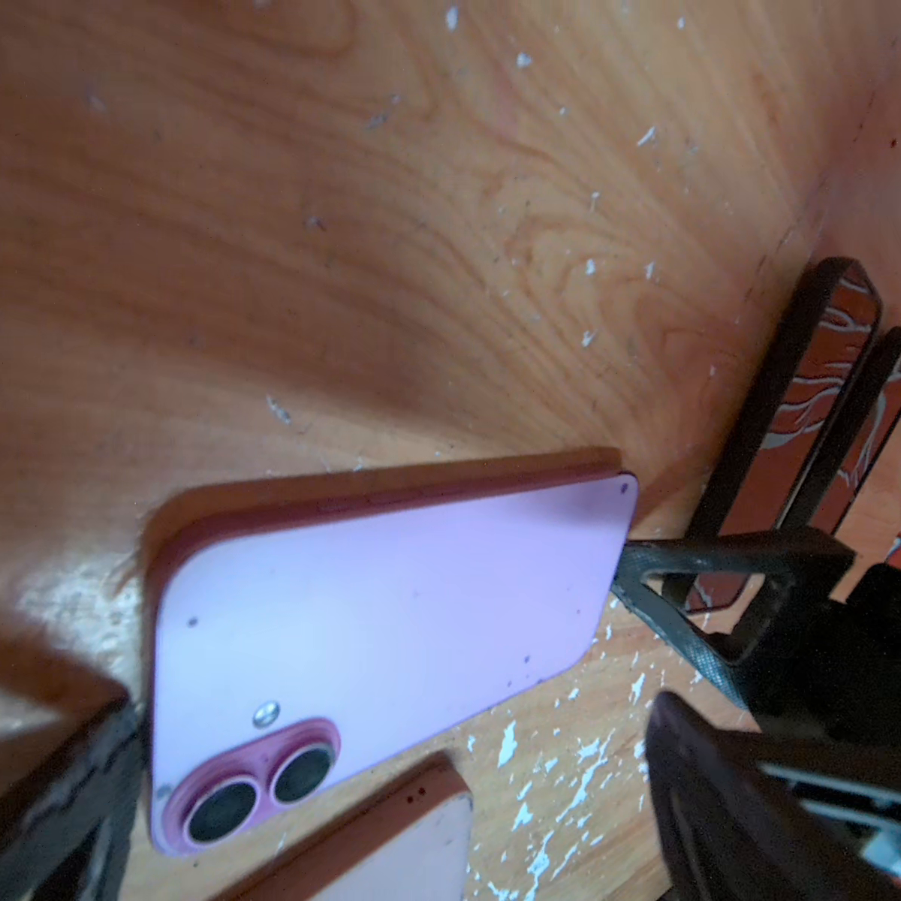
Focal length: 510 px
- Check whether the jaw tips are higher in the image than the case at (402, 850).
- yes
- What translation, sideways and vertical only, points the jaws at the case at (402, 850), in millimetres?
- right: 6 mm and down: 82 mm
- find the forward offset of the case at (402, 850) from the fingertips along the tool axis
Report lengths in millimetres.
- 20 mm
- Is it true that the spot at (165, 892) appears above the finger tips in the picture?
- no
